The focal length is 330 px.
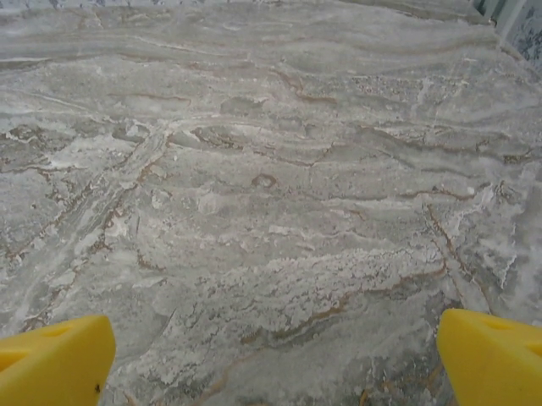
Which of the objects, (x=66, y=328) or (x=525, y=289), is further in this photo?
(x=525, y=289)

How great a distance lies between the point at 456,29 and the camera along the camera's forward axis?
1.050 feet

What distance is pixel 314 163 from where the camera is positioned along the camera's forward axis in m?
0.21

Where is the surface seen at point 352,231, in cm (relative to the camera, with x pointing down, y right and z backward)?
(1.5, 4.4, -18.0)

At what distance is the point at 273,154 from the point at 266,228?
58mm

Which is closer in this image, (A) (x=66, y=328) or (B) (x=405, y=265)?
(A) (x=66, y=328)

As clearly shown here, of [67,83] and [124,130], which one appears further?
[67,83]

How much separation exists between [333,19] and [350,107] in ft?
0.48

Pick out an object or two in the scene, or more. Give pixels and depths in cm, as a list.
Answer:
- veined stone (271,186): 20.0 cm

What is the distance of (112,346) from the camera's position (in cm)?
9.5

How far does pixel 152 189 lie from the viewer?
0.20 m

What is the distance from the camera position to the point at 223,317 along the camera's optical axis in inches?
5.98

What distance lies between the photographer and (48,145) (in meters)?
0.22

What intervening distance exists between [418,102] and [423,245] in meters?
0.13

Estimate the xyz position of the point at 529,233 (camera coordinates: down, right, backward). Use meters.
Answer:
(0.017, 0.140, -0.177)

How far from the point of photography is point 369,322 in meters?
0.15

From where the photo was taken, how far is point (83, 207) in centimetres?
19.1
